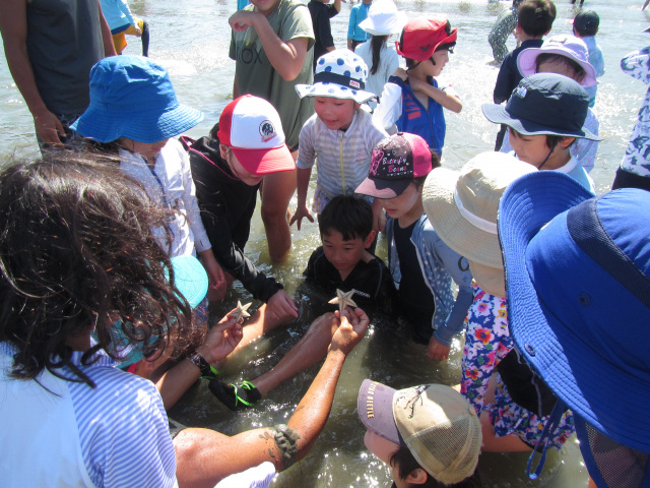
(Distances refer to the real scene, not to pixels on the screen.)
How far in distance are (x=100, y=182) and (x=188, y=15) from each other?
13.6 meters

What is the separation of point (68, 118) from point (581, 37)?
4.56 metres

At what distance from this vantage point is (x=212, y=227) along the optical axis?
265 centimetres

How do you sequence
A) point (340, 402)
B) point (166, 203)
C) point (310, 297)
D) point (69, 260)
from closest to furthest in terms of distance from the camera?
point (69, 260) < point (166, 203) < point (340, 402) < point (310, 297)

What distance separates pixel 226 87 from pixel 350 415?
20.0ft

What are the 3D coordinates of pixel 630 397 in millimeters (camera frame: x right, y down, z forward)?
(610, 306, 917)

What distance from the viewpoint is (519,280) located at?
42.7 inches

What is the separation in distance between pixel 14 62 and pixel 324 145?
5.96 feet

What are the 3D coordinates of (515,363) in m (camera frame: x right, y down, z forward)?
(0.74, 0.46, 1.78)

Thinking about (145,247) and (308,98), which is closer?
(145,247)

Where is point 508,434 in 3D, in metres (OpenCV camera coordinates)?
(0.80, 0.84, 2.01)

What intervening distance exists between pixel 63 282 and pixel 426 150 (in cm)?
206

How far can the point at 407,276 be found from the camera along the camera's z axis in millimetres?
2750

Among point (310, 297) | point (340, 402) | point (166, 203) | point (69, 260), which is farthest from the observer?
point (310, 297)

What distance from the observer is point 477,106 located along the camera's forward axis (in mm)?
6961

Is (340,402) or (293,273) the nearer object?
(340,402)

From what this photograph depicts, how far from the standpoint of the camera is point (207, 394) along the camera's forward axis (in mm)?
2471

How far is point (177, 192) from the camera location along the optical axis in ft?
7.47

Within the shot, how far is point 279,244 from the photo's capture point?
356 cm

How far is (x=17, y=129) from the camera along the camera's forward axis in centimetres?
530

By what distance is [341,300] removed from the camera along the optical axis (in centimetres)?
251

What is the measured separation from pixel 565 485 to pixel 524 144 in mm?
1585

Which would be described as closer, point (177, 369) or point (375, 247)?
point (177, 369)
